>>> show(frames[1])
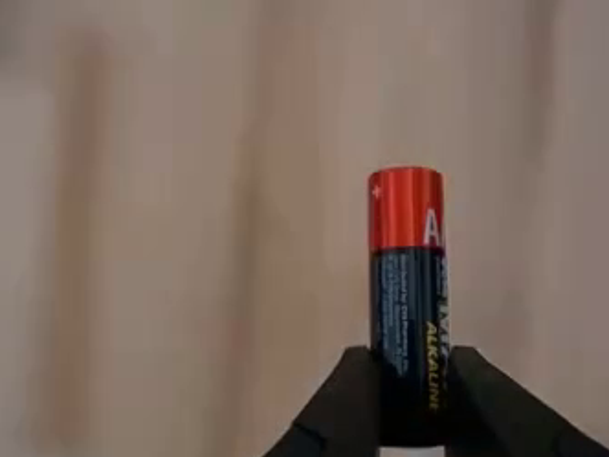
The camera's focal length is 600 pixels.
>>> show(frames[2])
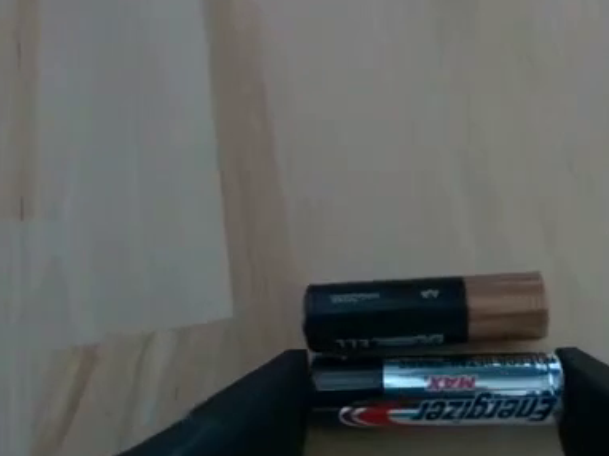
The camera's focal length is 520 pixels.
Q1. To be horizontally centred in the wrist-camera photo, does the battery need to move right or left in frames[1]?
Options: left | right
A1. left

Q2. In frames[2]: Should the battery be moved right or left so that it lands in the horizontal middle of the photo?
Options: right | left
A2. left

